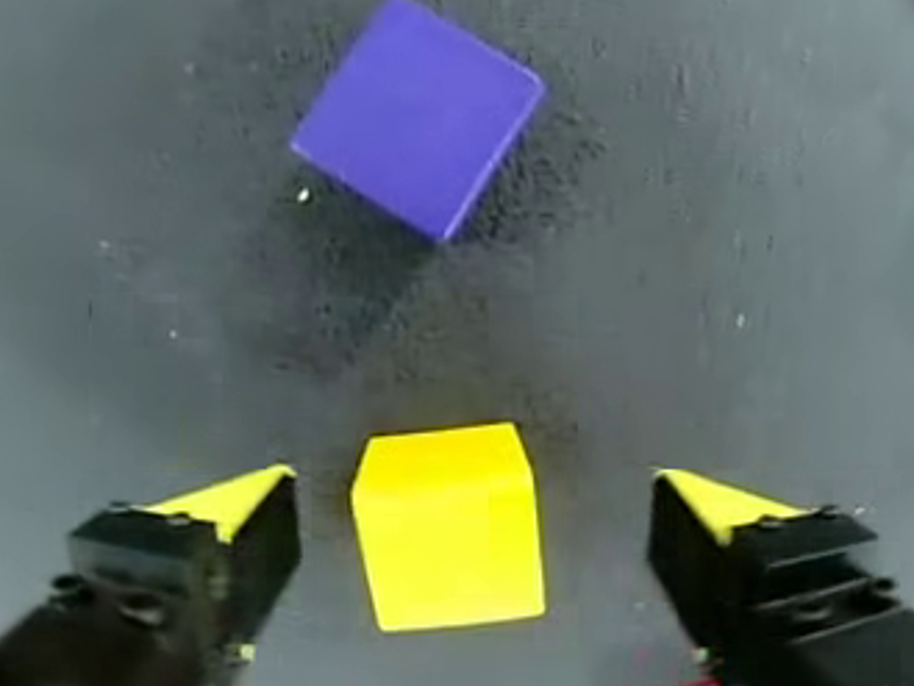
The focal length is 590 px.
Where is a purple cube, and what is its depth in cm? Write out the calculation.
Pixel: (420, 118)
Edge pixels: (365, 199), (471, 32)
Size in pixels = √((471 - 365)² + (199 - 32)²) = 198 px
Physical size ≈ 3.1 cm
Depth = focal length · physical size / size in pixels = 590 · 3.1 / 198 = 9.2 cm
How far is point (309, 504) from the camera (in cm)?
12.0
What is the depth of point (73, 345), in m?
0.116
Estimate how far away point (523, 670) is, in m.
0.124
